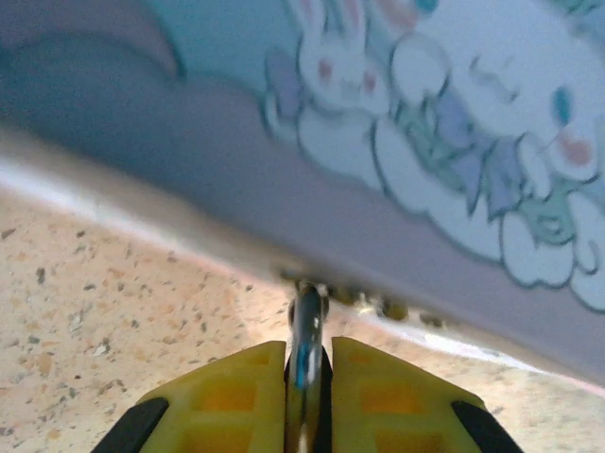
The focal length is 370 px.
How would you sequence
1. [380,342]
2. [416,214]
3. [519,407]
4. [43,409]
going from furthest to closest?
[519,407]
[380,342]
[43,409]
[416,214]

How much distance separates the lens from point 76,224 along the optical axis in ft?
0.352

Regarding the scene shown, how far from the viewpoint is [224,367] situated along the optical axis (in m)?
0.074

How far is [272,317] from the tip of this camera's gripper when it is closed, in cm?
3.7

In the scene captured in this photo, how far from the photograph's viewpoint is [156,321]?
4.48 inches

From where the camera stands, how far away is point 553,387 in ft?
0.596

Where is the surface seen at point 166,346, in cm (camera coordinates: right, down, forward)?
(-4.2, 3.8, 11.5)

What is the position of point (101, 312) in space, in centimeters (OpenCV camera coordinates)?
(-6.0, 2.6, 10.8)

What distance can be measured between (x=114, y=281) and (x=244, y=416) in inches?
2.82

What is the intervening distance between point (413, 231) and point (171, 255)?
0.091 meters

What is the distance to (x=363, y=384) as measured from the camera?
0.068m

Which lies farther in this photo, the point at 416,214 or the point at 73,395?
the point at 73,395

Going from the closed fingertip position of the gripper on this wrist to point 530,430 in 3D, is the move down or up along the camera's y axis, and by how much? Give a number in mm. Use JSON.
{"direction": "down", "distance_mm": 64}

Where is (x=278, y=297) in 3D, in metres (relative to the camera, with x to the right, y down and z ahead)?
(-0.008, 0.025, 0.129)

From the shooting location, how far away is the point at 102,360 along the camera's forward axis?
108mm

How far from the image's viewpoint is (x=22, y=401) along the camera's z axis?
0.327ft

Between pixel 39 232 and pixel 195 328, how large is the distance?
5.3cm

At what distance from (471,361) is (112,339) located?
5.68 inches

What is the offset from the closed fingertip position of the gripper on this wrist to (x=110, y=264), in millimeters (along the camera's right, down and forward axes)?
(-59, -23, 17)

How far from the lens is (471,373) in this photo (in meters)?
0.162

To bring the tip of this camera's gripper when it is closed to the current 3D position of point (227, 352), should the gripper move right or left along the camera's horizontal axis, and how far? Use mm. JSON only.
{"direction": "left", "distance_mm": 26}

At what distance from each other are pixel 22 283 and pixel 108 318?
24 millimetres

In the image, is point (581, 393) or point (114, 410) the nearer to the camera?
point (114, 410)

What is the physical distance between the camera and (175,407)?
0.061 metres

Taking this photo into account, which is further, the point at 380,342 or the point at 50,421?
the point at 380,342

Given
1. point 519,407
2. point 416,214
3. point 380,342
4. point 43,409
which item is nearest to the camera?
point 416,214

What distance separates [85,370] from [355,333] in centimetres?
9.0
